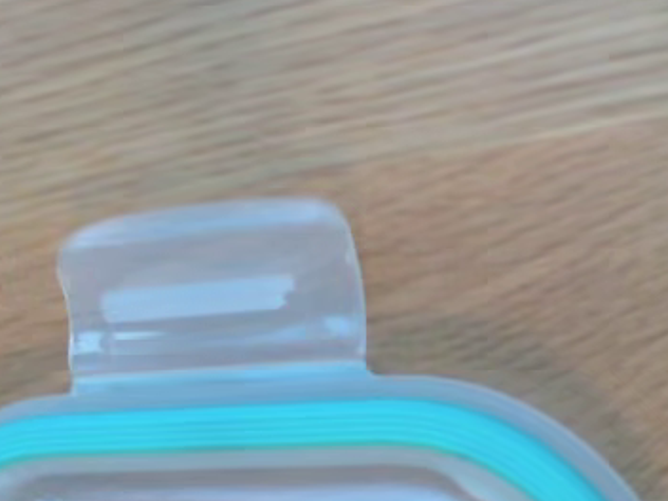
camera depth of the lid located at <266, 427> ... 6.6 inches
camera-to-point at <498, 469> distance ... 6.2 inches
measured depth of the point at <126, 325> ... 7.2 inches
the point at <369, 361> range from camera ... 6.8 inches
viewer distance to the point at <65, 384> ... 7.4 inches
